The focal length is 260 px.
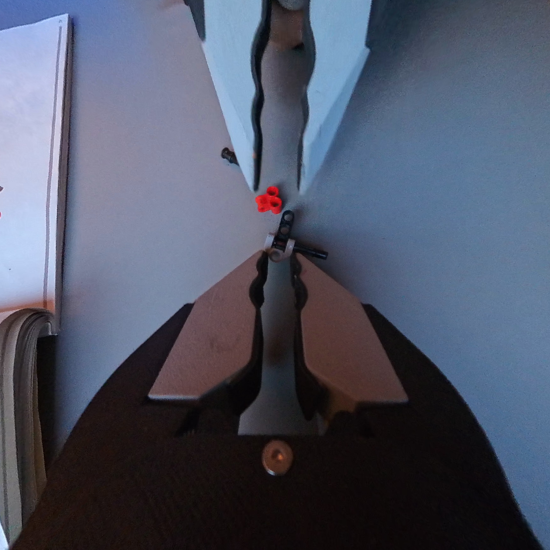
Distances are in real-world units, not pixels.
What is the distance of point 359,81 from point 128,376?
8.83 inches

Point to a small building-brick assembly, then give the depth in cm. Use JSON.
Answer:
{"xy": [280, 245], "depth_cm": 14.6}

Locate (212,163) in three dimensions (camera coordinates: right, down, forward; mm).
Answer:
(-43, -76, 179)

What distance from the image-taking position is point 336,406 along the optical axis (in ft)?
0.216

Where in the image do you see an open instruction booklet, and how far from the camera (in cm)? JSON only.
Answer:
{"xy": [18, 139], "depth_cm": 19.6}

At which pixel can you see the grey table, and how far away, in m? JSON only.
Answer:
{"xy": [437, 172], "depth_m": 0.160}

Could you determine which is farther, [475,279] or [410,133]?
[410,133]

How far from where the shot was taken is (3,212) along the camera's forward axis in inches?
7.08

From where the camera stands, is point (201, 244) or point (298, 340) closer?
point (298, 340)

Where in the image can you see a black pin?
(228, 155)

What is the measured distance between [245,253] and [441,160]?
13.7 centimetres

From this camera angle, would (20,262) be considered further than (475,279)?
Yes

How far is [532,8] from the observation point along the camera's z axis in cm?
18.3

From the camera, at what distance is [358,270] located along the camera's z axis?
0.150 metres

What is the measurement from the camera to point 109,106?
0.201 metres

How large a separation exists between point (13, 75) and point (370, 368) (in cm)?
33.6

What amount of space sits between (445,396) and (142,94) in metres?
0.261

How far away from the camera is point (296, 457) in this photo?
0.049 m

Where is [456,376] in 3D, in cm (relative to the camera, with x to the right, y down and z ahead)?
(9.5, 5.3, 13.0)

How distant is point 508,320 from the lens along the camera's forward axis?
0.439 ft

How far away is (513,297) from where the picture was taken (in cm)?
13.6
